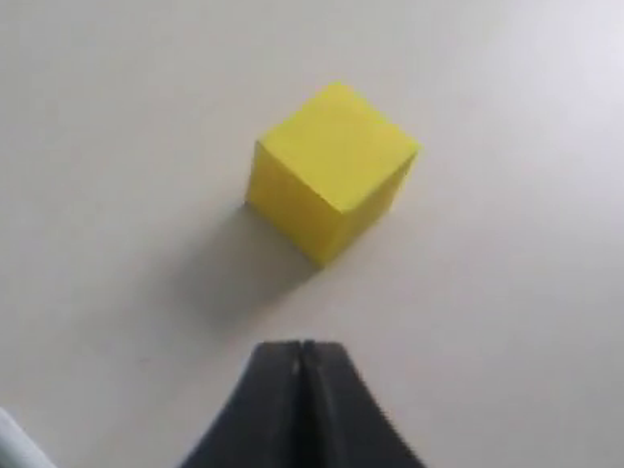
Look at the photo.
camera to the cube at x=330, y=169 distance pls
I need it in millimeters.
371 mm
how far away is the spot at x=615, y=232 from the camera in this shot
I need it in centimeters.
45.8 cm
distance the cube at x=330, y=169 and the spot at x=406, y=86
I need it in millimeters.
141 mm
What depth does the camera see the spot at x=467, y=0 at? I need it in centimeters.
53.1 cm
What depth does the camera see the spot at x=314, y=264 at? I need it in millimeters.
419 mm
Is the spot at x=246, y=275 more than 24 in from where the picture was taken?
No
